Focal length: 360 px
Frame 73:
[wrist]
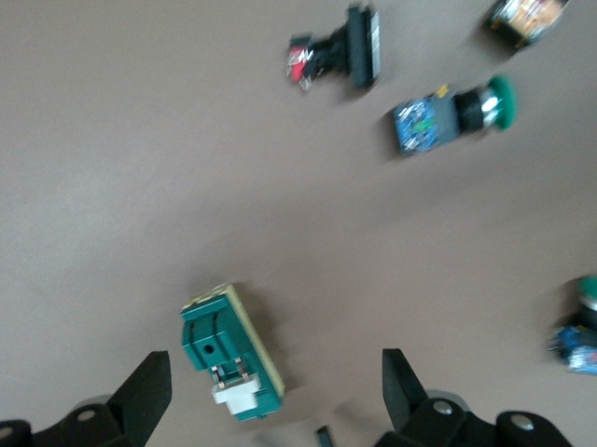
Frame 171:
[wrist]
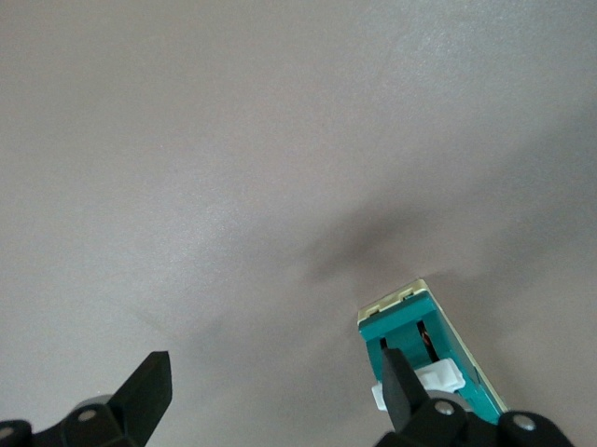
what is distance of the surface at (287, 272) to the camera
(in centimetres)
Somewhere near 22.6 cm.

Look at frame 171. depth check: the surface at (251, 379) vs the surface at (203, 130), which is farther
That's the surface at (251, 379).

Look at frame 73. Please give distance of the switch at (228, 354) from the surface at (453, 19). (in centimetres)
I get 30.3 cm.

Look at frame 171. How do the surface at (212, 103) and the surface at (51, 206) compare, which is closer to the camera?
The closer one is the surface at (212, 103).

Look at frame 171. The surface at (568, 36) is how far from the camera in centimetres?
It's about 17.1 cm away.

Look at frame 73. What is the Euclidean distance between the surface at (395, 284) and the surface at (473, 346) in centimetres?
About 9.6 cm apart.

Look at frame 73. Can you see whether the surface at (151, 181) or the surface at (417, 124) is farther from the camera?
Farther: the surface at (151, 181)

